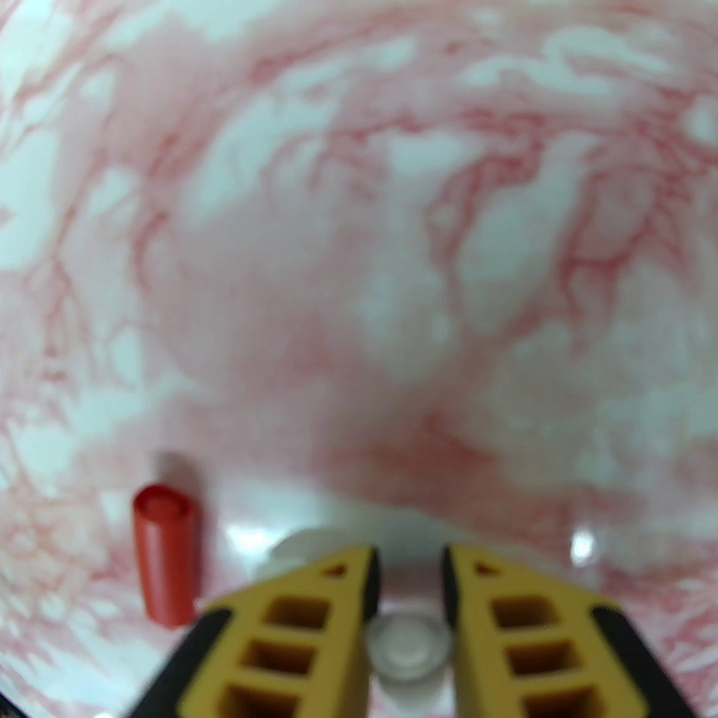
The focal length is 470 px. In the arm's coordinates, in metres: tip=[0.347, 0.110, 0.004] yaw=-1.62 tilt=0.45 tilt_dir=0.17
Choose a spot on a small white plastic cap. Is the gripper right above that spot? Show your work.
Small white plastic cap: pixel (409, 646)
Where the gripper would land: (422, 570)
Offset right in the picture ≈ -0.001 m
Offset up in the picture ≈ -0.005 m
Picture right, in the arm's axes = (cos(yaw), sin(yaw)) = (cos(-1.62), sin(-1.62)) = (-0.049, -0.999)
Picture up, in the arm's axes = (-sin(yaw), cos(yaw)) = (0.999, -0.049)
Move = offset right × picture right + offset up × picture up = -0.001 × (-0.049, -0.999) + (-0.005) × (0.999, -0.049) = (-0.005, 0.001) m
Goal = tip + move = (0.347, 0.110) + (-0.005, 0.001) = (0.342, 0.111) m
Distance to move = √((-0.005)² + 0.001²) = 0.005 m
Lined up (within 0.02 m)? 0.005 < 0.02, so yes
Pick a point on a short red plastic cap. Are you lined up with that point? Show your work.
Short red plastic cap: pixel (165, 554)
Where the gripper would land: (422, 570)
Offset right in the picture ≈ -0.059 m
Offset up in the picture ≈ -0.002 m
Picture right, in the arm's axes = (cos(yaw), sin(yaw)) = (cos(-1.62), sin(-1.62)) = (-0.049, -0.999)
Picture up, in the arm's axes = (-sin(yaw), cos(yaw)) = (0.999, -0.049)
Move = offset right × picture right + offset up × picture up = -0.059 × (-0.049, -0.999) + (-0.002) × (0.999, -0.049) = (0.001, 0.059) m
Goal = tip + move = (0.347, 0.110) + (0.001, 0.059) = (0.348, 0.169) m
Distance to move = √(0.001² + 0.059²) = 0.059 m
Lined up (within 0.02 m)? 0.059 ≥ 0.02, so no
